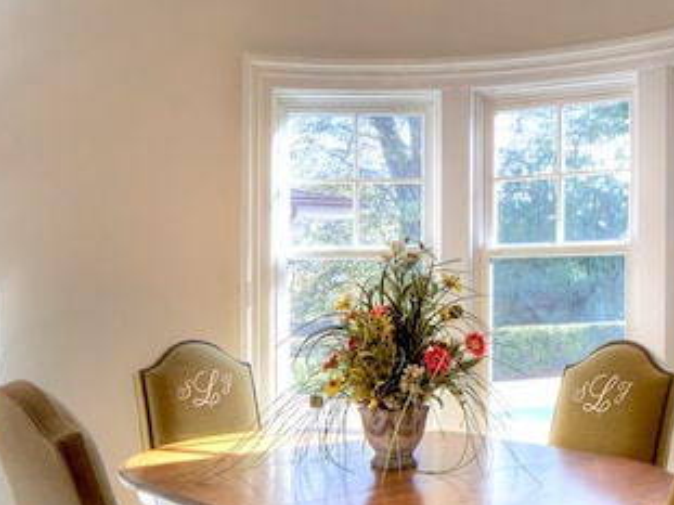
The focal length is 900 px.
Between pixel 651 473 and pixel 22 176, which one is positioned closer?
pixel 651 473

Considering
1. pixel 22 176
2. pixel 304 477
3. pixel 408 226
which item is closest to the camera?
pixel 304 477

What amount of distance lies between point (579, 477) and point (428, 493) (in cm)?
41

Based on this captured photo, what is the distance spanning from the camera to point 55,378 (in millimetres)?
3258

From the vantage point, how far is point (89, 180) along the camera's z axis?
3350mm

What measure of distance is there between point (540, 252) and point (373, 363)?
1654 mm

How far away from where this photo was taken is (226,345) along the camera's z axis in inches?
142

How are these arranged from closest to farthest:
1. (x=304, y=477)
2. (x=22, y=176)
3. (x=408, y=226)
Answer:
(x=304, y=477) → (x=22, y=176) → (x=408, y=226)

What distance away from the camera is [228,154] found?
12.0 feet

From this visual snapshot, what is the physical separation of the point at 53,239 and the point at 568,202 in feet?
6.48

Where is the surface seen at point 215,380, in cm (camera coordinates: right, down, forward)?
(-41, 44, 306)

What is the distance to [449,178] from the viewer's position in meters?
3.67

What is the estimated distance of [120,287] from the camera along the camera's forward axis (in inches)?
135

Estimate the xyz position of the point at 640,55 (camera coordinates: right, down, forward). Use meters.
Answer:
(1.13, -0.73, 3.31)

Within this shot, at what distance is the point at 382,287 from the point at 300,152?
1713mm

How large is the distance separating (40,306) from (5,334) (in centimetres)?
16

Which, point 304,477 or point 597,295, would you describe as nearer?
point 304,477

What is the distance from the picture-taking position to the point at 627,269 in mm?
3413

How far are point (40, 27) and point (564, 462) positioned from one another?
7.61 ft

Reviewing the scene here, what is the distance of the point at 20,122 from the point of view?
3.18 metres

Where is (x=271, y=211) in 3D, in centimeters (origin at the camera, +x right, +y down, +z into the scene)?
(-26, -17, 370)

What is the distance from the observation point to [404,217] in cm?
379

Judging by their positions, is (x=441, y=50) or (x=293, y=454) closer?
(x=293, y=454)
